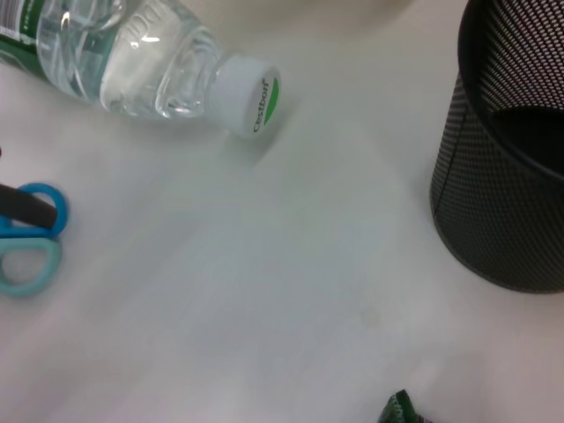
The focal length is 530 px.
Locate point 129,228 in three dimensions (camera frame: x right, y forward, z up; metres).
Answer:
(-0.073, 0.246, -0.007)

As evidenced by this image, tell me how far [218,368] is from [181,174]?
0.09 m

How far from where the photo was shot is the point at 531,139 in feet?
0.73

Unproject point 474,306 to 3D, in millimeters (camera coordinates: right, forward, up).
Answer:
(73, 210, -37)

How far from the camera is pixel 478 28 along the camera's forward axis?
0.14m

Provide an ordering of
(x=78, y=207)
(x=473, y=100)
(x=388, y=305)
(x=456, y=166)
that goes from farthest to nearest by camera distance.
(x=78, y=207) > (x=388, y=305) > (x=456, y=166) > (x=473, y=100)

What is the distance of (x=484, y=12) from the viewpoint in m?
0.15

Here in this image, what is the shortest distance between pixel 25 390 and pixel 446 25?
0.818 ft

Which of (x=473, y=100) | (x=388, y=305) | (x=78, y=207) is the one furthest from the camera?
(x=78, y=207)

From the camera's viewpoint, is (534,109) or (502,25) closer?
(502,25)

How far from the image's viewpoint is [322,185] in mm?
238

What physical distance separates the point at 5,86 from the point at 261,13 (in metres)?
0.14

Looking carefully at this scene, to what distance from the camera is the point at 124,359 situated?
22.6 cm

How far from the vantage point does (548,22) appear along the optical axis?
182 mm

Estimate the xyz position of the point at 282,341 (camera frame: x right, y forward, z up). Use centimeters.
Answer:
(-0.2, 21.7, -5.2)

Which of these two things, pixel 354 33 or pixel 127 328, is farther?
pixel 354 33

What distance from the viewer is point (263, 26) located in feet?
0.90

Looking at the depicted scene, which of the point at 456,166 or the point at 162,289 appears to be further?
the point at 162,289

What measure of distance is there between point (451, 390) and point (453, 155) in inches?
3.60

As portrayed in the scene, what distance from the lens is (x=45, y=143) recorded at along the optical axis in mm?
270

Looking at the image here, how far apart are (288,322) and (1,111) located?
0.19 metres

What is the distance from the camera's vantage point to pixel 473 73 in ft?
0.44

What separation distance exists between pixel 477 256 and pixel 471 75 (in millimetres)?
87
